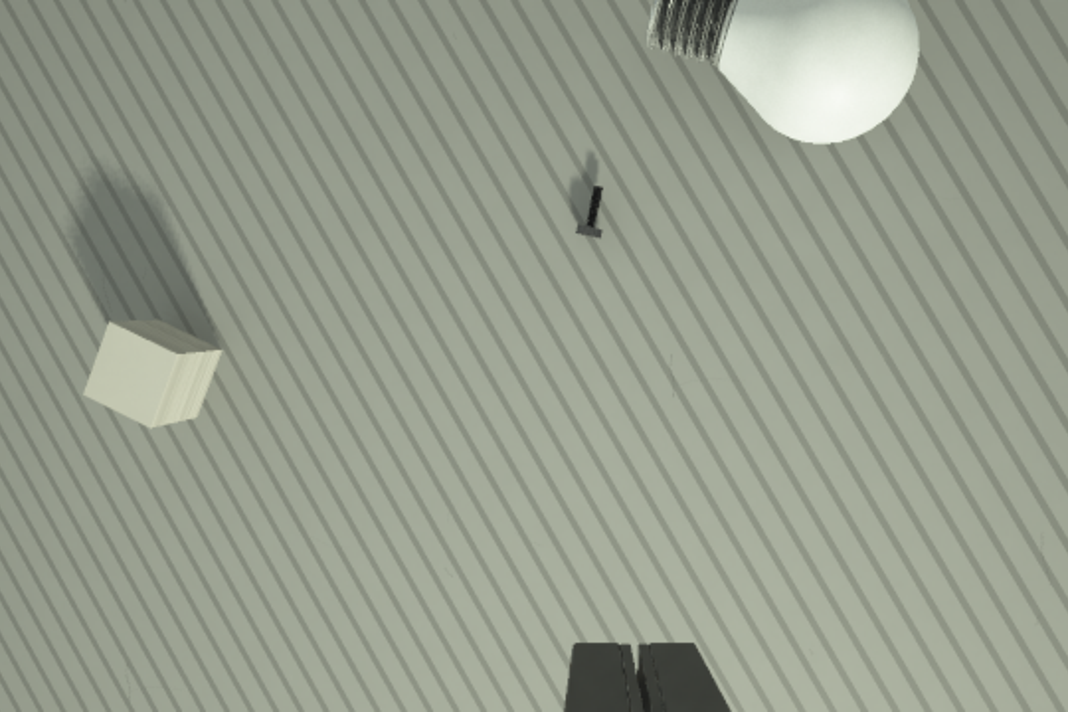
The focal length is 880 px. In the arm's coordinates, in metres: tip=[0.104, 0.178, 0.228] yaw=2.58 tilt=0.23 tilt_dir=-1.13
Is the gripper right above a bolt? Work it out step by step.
Bolt: at (592, 214)
Spot straight below the gripper: (689, 412)
Gap right in the picture ≈ -0.037 m
Gap up in the picture ≈ 0.074 m
Picture right, in the arm's axes = (cos(yaw), sin(yaw)) = (cos(2.58), sin(2.58)) = (-0.846, 0.533)
Picture up, in the arm's axes = (-sin(yaw), cos(yaw)) = (-0.533, -0.846)
Move = gap right * picture right + gap up * picture up = -0.037 * (-0.846, 0.533) + 0.074 * (-0.533, -0.846) = (-0.008, -0.082) m
Goal = tip + move = (0.104, 0.178) + (-0.008, -0.082) = (0.096, 0.096) m
Distance to move = sqrt((-0.008)^2 + (-0.082)^2) = 0.082 m
Lined up (within 0.02 m)? 0.082 >= 0.02, so no
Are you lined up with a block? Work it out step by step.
Block: at (151, 372)
Spot straight below the gripper: (689, 412)
Gap right in the picture ≈ -0.201 m
Gap up in the picture ≈ 0.014 m
Picture right, in the arm's axes = (cos(yaw), sin(yaw)) = (cos(2.58), sin(2.58)) = (-0.846, 0.533)
Picture up, in the arm's axes = (-sin(yaw), cos(yaw)) = (-0.533, -0.846)
Move = gap right * picture right + gap up * picture up = -0.201 * (-0.846, 0.533) + 0.014 * (-0.533, -0.846) = (0.163, -0.119) m
Goal = tip + move = (0.104, 0.178) + (0.163, -0.119) = (0.267, 0.059) m
Distance to move = sqrt(0.163^2 + (-0.119)^2) = 0.202 m
Lined up (within 0.02 m)? 0.202 >= 0.02, so no
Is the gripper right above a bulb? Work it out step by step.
Bulb: at (800, 58)
Spot straight below the gripper: (689, 412)
Gap right in the picture ≈ 0.033 m
Gap up in the picture ≈ 0.115 m
Picture right, in the arm's axes = (cos(yaw), sin(yaw)) = (cos(2.58), sin(2.58)) = (-0.846, 0.533)
Picture up, in the arm's axes = (-sin(yaw), cos(yaw)) = (-0.533, -0.846)
Move = gap right * picture right + gap up * picture up = 0.033 * (-0.846, 0.533) + 0.115 * (-0.533, -0.846) = (-0.089, -0.080) m
Goal = tip + move = (0.104, 0.178) + (-0.089, -0.080) = (0.015, 0.098) m
Distance to move = sqrt((-0.089)^2 + (-0.080)^2) = 0.120 m
Lined up (within 0.02 m)? 0.120 >= 0.02, so no
